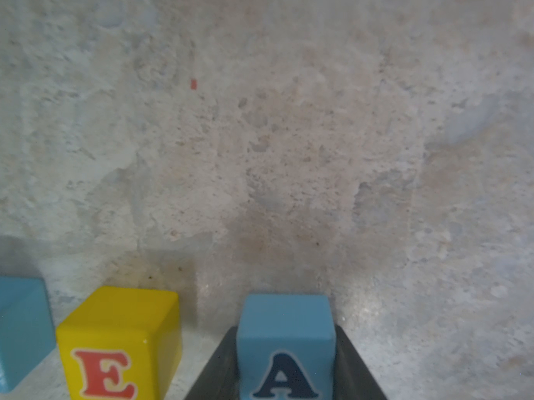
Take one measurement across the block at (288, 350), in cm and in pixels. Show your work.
Physical span ~ 2.8 cm
Edge pixels: (236, 350), (335, 350)
Apparent span = 335 - 236 = 99 px
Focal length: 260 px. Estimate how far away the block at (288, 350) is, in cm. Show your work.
Depth = focal length * physical span / apparent span = 260 * 2.8 / 99 = 7.4 cm
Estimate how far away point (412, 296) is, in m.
0.09
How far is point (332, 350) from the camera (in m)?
0.07
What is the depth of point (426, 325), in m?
0.09
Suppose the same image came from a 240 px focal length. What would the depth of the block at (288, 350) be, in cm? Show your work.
Depth = focal length * physical span / apparent span = 240 * 2.8 / 99 = 6.8 cm
